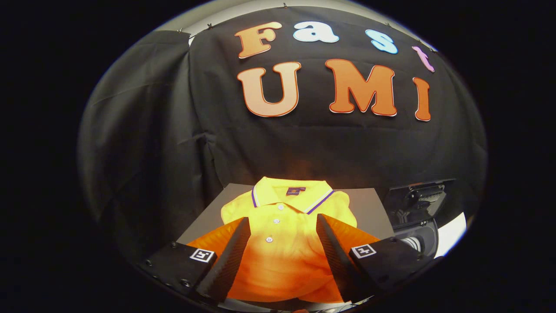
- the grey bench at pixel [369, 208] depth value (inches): 10.6
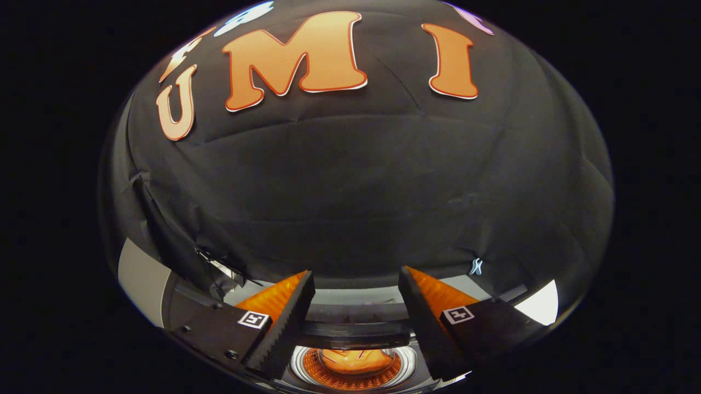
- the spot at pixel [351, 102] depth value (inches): 14.7
